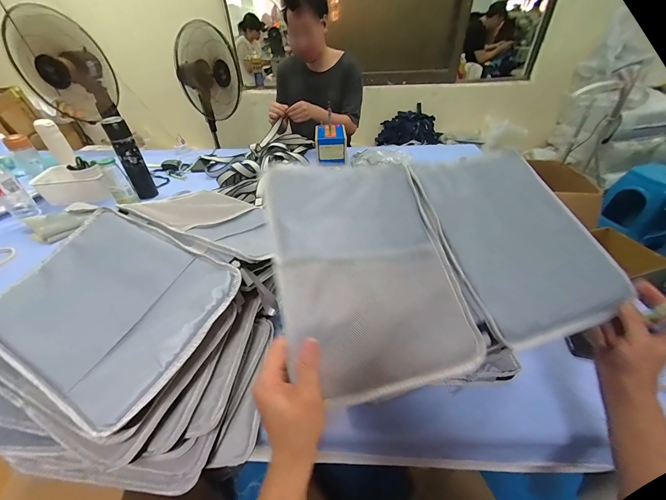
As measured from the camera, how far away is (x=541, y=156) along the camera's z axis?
191.8cm

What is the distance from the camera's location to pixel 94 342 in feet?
1.086

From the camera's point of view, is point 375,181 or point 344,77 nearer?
point 375,181

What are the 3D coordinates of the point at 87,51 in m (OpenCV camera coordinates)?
(-1.098, -0.888, 1.251)

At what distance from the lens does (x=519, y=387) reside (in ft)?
1.502

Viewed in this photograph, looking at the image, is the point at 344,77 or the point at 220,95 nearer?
the point at 344,77

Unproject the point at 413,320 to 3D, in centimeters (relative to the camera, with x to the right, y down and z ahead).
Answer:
(9.4, 8.2, 32.8)

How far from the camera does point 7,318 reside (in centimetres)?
34.5

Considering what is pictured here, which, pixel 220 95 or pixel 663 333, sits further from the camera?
pixel 220 95

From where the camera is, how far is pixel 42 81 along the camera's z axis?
1252mm

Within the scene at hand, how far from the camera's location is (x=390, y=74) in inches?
86.17

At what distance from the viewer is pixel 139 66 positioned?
2000 mm

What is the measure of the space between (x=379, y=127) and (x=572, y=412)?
2177mm

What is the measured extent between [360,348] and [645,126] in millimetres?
1830

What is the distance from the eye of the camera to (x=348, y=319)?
308 mm

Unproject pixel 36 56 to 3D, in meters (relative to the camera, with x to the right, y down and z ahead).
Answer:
(-1.276, -0.832, 1.205)

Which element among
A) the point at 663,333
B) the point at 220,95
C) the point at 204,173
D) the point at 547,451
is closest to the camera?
the point at 663,333

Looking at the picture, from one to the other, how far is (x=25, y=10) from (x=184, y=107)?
3.420 ft

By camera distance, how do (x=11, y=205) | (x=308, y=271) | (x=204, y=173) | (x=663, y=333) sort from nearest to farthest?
1. (x=308, y=271)
2. (x=663, y=333)
3. (x=11, y=205)
4. (x=204, y=173)

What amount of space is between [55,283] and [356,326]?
1.323 ft

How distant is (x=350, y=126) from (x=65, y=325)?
1.392 metres

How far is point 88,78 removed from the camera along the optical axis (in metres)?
1.306

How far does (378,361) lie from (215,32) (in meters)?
1.785
